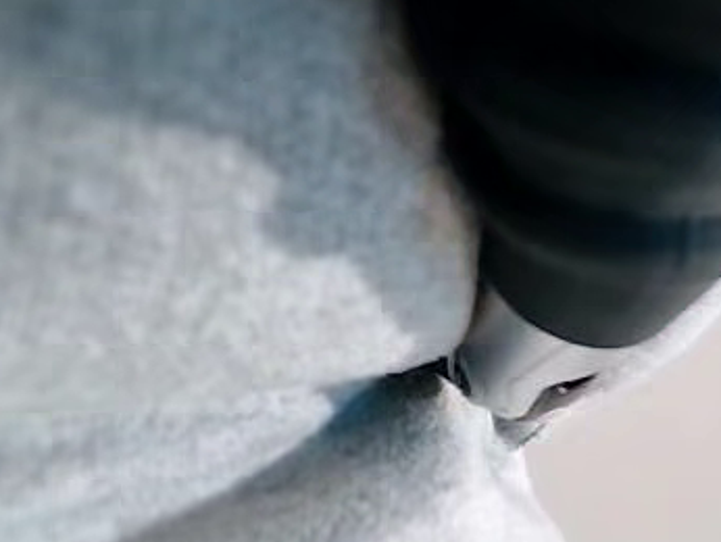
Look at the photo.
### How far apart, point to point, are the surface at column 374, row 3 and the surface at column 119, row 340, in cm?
4.3 centimeters

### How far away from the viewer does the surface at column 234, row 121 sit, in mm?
63 millimeters

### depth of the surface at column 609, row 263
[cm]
6.9 centimeters

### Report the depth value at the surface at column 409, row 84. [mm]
73 millimeters

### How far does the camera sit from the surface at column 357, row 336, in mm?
74 millimeters

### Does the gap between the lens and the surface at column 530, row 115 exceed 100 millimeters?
no

